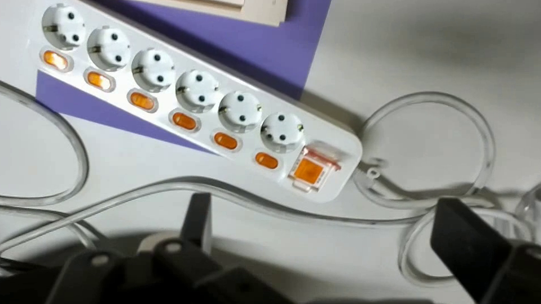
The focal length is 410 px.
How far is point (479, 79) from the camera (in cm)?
38.3
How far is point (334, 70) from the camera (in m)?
0.389
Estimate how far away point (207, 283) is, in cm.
9.2
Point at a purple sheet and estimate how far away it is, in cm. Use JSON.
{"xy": [268, 52], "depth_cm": 38.8}
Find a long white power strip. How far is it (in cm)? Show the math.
Location: (93, 49)
Edge pixels: (32, 19), (351, 174)
Apparent span = sqrt((351 - 32)^2 + (174 - 19)^2) = 355 px
True span ≈ 31.2 cm
Distance = focal length * true span / apparent span = 410 * 31.2 / 355 = 36.0 cm
